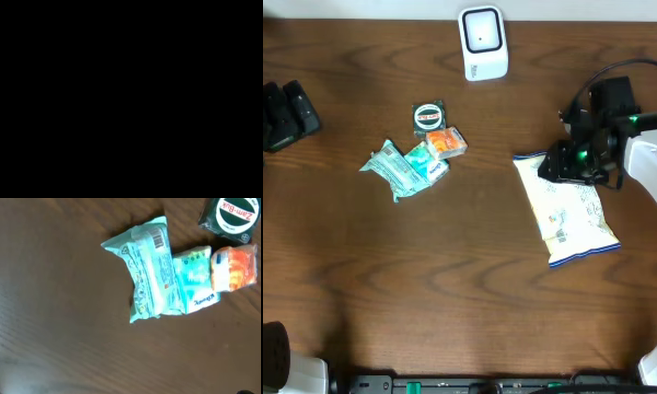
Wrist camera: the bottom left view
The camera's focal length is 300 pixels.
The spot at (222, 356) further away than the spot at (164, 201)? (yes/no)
Yes.
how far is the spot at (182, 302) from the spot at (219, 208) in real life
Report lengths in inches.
4.8 inches.
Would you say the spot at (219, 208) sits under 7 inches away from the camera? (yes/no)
No.
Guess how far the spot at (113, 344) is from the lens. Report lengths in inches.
15.8 inches.
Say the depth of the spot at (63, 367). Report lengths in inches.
15.1 inches.
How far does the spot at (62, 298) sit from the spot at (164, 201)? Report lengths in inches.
6.9 inches.
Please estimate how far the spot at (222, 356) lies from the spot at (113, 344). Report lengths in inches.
6.5 inches.
